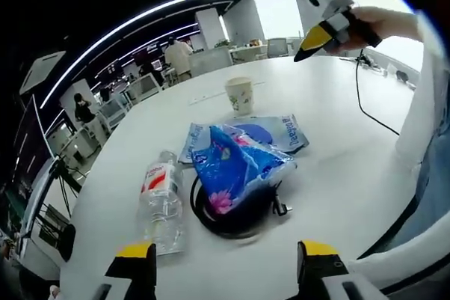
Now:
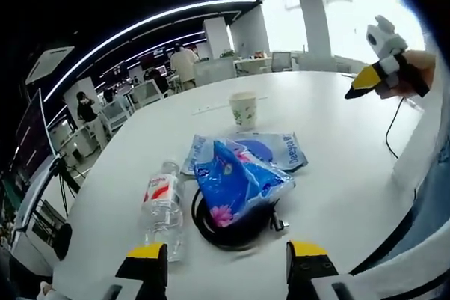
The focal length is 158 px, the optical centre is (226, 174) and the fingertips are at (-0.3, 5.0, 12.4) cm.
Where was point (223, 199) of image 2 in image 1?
[221, 184]
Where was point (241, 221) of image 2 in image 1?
[241, 206]
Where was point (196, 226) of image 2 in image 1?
[196, 214]
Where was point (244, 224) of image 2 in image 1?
[244, 209]
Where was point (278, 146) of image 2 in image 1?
[277, 128]
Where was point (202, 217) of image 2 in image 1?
[201, 205]
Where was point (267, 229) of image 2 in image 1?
[270, 214]
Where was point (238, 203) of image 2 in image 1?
[237, 187]
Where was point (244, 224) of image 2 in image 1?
[245, 209]
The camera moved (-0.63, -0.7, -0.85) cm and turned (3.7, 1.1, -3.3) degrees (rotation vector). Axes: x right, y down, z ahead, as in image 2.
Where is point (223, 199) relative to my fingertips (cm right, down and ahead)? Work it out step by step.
Same point in image 1: (221, 184)
Lens distortion: small
With the camera's turn undone = (221, 184) rotated by (-3.7, -1.1, 3.3) degrees = (217, 194)
Shift in x = 217 − 223 = -6 px, too small to triangulate
Depth ≈ 19.8 cm
Right of the camera = (x − centre x) × depth / focal length = (223 − 226) × 19.8 / 158 = -0.4 cm
Down from the camera = (y − centre y) × depth / focal length = (199 − 174) × 19.8 / 158 = 3.1 cm
From the fingertips = (right, down, depth) − fingertips = (-0.4, 3.1, 19.8) − (-0.3, 5.0, 12.4) = (-0.1, -1.9, 7.4) cm
Between the fingers? no
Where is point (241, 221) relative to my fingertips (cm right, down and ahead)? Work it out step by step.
Same point in image 1: (241, 206)
Lens distortion: small
With the camera's turn undone = (241, 206) rotated by (-3.7, -1.1, 3.3) degrees = (236, 217)
Shift in x = 236 − 241 = -5 px, too small to triangulate
Depth ≈ 16.9 cm
Right of the camera = (x − centre x) × depth / focal length = (241 − 226) × 16.9 / 158 = 1.6 cm
Down from the camera = (y − centre y) × depth / focal length = (221 − 174) × 16.9 / 158 = 5.0 cm
From the fingertips = (right, down, depth) − fingertips = (1.6, 5.0, 16.9) − (-0.3, 5.0, 12.4) = (1.9, 0.0, 4.5) cm
Between the fingers? no
